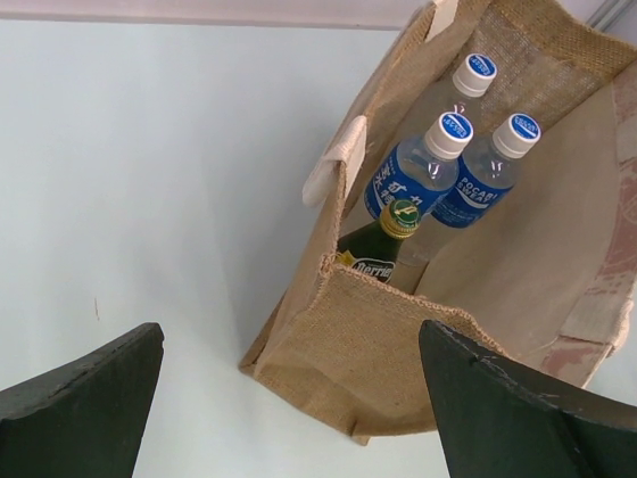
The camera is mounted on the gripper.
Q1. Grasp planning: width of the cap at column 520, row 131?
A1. 3.5 centimetres.

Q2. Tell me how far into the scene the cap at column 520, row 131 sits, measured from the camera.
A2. 35.0 centimetres.

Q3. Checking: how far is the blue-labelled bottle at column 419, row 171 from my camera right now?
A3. 36.2 centimetres.

